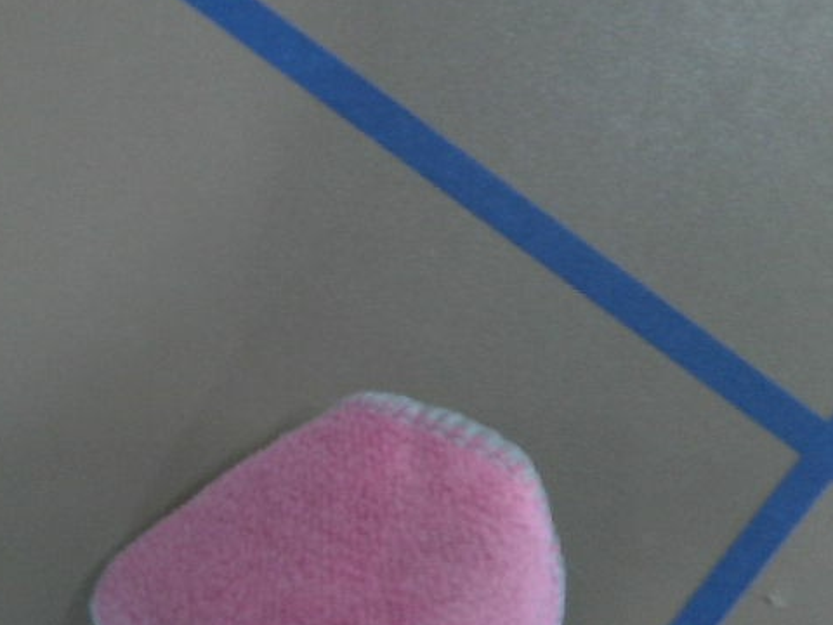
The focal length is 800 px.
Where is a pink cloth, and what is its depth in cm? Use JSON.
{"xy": [358, 589], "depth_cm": 15.6}
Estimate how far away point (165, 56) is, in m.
0.18
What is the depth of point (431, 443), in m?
0.17
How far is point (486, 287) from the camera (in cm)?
18.5
